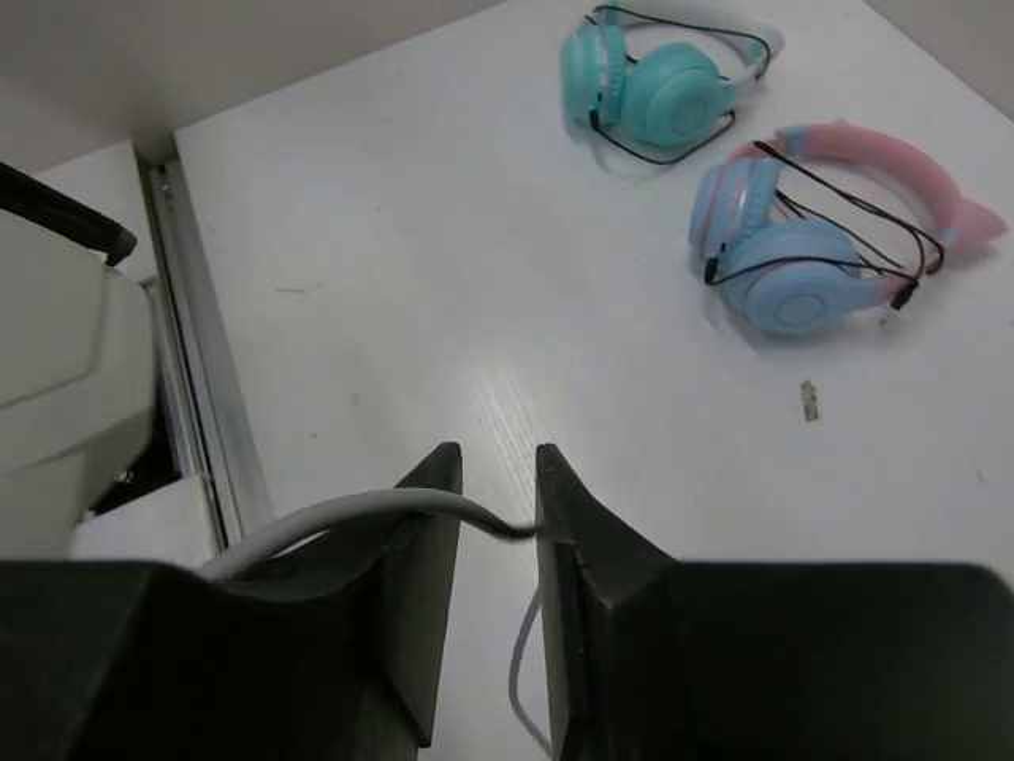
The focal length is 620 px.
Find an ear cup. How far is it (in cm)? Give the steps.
Position in the image: (674, 99)
Opposite edges: (634, 67), (708, 127)
Apparent size = sqrt((708 - 634)^2 + (127 - 67)^2) = 95 px
Real size: about 8.2 cm
Distance from the camera = focal length * real size / apparent size = 620 * 8.2 / 95 = 53.5 cm
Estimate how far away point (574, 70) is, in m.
0.534
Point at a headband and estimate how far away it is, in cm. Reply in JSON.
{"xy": [967, 225], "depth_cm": 44.7}
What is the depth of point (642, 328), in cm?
48.4
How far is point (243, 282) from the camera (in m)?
0.545
